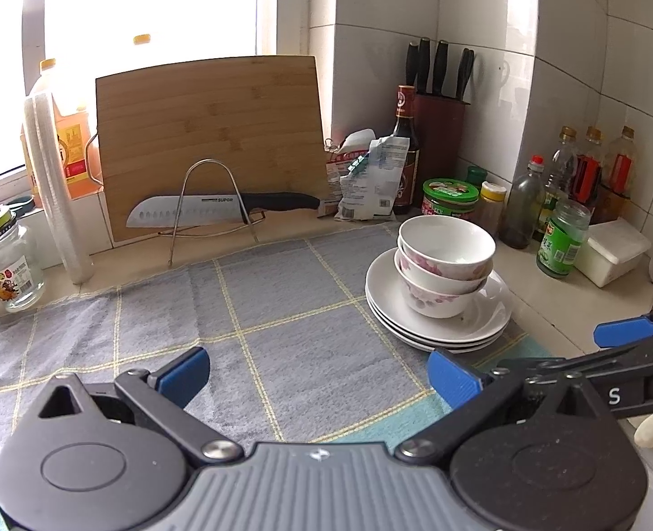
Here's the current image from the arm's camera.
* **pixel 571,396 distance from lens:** 7 cm
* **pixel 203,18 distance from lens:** 51 cm
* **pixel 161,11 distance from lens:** 44 cm
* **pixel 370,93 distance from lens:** 59 cm
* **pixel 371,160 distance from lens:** 56 cm
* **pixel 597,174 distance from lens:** 51 cm
